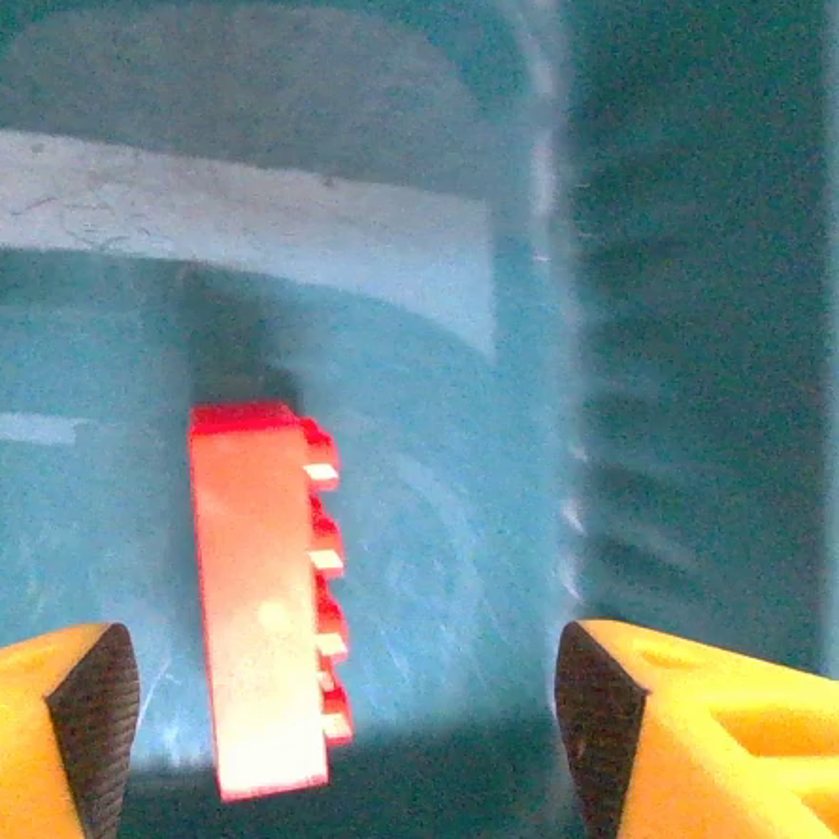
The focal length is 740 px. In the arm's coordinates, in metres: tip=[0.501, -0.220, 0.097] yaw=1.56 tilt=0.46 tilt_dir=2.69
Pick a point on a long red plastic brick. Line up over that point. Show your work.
Long red plastic brick: pixel (266, 594)
Spot straight below the gripper: (309, 587)
Offset right in the picture: about -0.008 m
Offset up in the picture: about 0.000 m
Picture right, in the arm's axes = (cos(yaw), sin(yaw)) = (cos(1.56), sin(1.56)) = (0.011, 1.000)
Picture up, in the arm's axes = (-sin(yaw), cos(yaw)) = (-1.000, 0.011)
Move = offset right * picture right + offset up * picture up = -0.008 * (0.011, 1.000) + 0.000 * (-1.000, 0.011) = (0.000, -0.008) m
Goal = tip + move = (0.501, -0.220) + (0.000, -0.008) = (0.501, -0.228) m
Length of the move = sqrt(0.000^2 + (-0.008)^2) = 0.008 m
Already lined up (within 0.02 m)? 0.008 < 0.02, so yes
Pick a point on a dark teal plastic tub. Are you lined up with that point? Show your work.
Dark teal plastic tub: pixel (666, 406)
Spot straight below the gripper: (309, 587)
Offset right in the picture: about 0.068 m
Offset up in the picture: about 0.029 m
Picture right, in the arm's axes = (cos(yaw), sin(yaw)) = (cos(1.56), sin(1.56)) = (0.011, 1.000)
Picture up, in the arm's axes = (-sin(yaw), cos(yaw)) = (-1.000, 0.011)
Move = offset right * picture right + offset up * picture up = 0.068 * (0.011, 1.000) + 0.029 * (-1.000, 0.011) = (-0.028, 0.068) m
Goal = tip + move = (0.501, -0.220) + (-0.028, 0.068) = (0.473, -0.152) m
Length of the move = sqrt((-0.028)^2 + 0.068^2) = 0.074 m
Lined up (within 0.02 m)? 0.074 >= 0.02, so no
